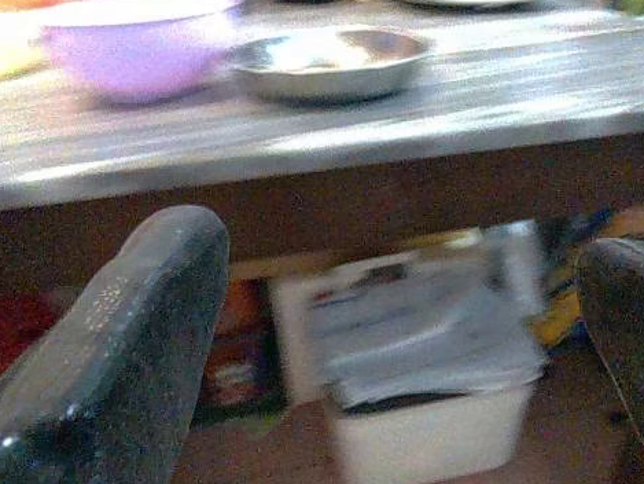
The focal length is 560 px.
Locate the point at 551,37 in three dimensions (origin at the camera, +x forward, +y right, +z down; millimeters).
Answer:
(552, 238, -212)

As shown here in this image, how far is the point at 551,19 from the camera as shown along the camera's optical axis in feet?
2.080

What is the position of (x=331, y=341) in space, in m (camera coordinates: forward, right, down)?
(0.852, 0.016, 0.148)

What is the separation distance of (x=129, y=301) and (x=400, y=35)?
0.432m

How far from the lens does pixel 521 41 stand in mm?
539

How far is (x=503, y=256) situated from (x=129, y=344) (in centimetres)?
96.6

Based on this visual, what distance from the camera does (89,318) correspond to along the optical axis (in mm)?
68

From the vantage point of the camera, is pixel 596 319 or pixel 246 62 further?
pixel 246 62

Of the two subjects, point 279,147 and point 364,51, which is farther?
point 364,51

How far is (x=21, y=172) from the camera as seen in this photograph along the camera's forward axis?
1.080 feet

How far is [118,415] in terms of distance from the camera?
6.4 centimetres

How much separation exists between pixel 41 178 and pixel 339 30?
271 mm

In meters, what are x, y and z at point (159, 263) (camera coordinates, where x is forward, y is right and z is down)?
(0.078, -0.022, 0.003)

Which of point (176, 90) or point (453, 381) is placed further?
point (453, 381)

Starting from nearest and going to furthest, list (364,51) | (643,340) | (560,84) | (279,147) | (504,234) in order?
(643,340), (279,147), (560,84), (364,51), (504,234)

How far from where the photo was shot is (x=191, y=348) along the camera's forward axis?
86 mm

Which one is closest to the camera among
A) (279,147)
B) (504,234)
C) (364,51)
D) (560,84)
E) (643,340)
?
(643,340)

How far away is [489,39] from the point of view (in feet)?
1.837

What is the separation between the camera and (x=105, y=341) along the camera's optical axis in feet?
0.212

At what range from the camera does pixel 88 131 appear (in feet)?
1.262

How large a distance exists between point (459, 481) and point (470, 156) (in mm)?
725

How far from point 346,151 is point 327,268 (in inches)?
24.66

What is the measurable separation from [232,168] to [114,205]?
0.086m
